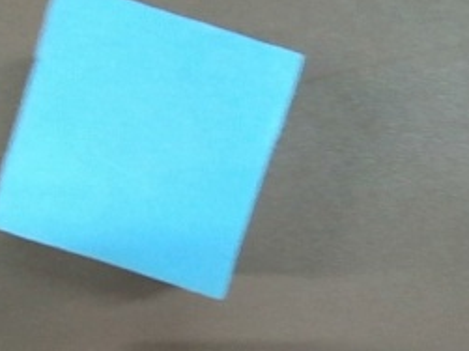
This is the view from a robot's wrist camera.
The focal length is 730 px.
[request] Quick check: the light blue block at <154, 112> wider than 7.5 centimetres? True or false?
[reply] false
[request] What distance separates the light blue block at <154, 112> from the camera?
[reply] 16.6 centimetres
